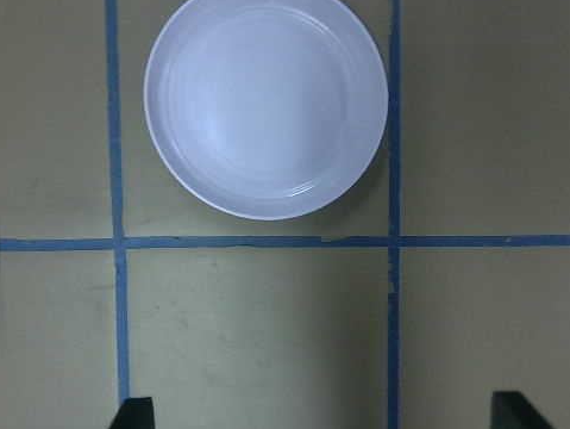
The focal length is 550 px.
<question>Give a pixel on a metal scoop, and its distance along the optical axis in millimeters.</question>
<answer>I can't see the metal scoop here.</answer>
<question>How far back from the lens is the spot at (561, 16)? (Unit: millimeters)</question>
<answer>Approximately 484 millimeters.</answer>
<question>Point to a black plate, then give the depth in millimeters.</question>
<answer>I don't see a black plate.</answer>
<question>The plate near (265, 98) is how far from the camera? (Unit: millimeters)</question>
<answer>Depth: 474 millimeters.</answer>
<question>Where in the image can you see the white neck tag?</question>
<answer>I can't tell, because I don't see any white neck tag.</answer>
